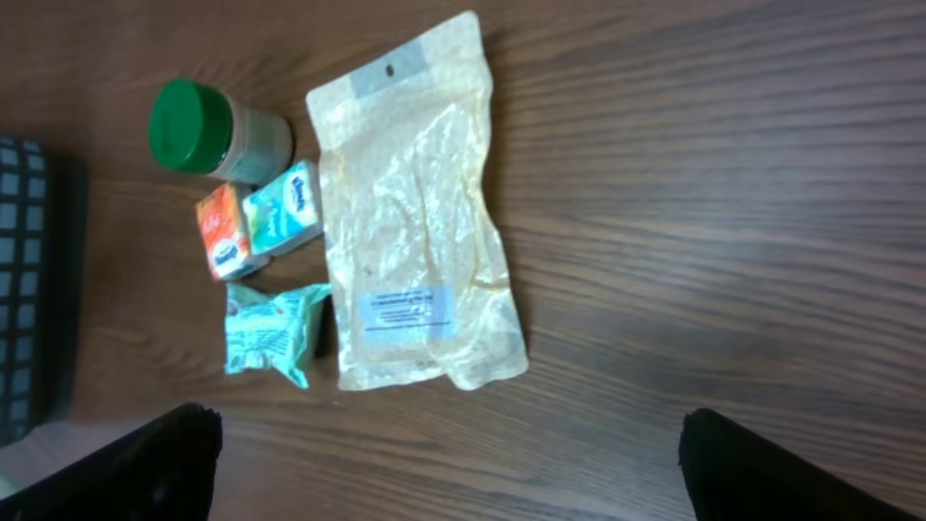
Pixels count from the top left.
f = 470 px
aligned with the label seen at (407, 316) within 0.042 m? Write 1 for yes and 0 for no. 0
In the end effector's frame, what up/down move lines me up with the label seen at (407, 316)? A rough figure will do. It's 9 cm down in the gripper's frame.
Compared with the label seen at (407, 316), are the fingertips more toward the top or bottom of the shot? The fingertips are closer to the bottom edge than the label seen at (407, 316).
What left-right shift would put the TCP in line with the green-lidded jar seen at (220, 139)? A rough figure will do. Around 17 cm left.
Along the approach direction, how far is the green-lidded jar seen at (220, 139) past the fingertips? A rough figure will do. About 27 cm along the axis.
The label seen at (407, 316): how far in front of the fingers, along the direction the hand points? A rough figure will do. Something like 18 cm.
